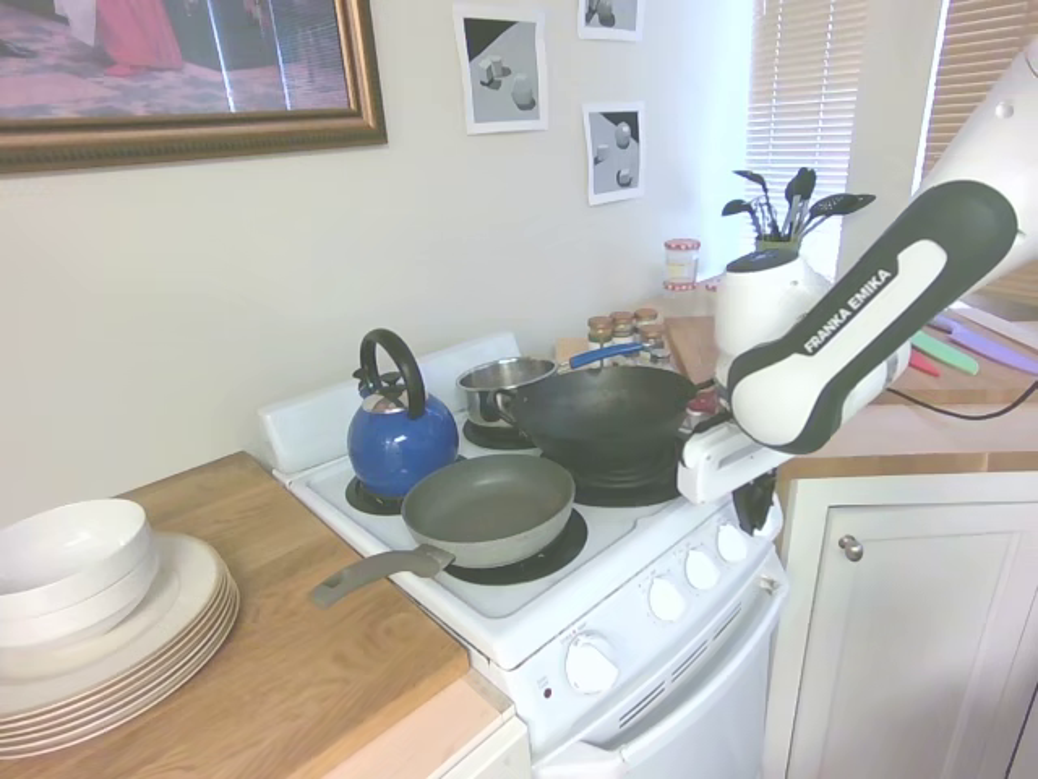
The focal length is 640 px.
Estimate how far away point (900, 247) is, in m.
0.41
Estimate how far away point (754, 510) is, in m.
0.75
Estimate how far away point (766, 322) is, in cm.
59.9
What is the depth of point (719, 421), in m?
0.67
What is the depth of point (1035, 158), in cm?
36.8
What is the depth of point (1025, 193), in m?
0.37
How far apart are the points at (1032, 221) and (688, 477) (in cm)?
38.3
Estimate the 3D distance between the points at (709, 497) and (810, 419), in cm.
21.2
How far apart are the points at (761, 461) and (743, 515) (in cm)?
9.3
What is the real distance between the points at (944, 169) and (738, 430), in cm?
32.8
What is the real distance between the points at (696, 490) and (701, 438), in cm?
5.7
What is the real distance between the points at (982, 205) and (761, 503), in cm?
44.9
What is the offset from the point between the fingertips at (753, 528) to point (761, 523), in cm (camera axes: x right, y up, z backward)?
0.5, 0.9, 1.4
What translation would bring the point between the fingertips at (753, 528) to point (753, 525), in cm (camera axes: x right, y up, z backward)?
-0.8, 0.9, 2.2
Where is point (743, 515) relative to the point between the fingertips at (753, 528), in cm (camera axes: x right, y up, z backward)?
-1.8, 1.9, 1.6
